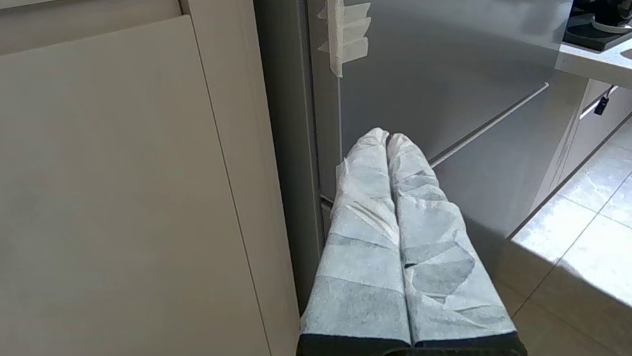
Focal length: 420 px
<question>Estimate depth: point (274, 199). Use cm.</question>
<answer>about 64 centimetres</answer>
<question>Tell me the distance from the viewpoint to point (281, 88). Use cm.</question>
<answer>about 54 centimetres</answer>
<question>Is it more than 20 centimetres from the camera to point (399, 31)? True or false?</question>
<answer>true</answer>
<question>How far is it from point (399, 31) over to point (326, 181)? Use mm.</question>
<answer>about 229 millimetres</answer>
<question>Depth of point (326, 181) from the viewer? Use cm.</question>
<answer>about 60 centimetres</answer>
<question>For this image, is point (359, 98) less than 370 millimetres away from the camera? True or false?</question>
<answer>false</answer>
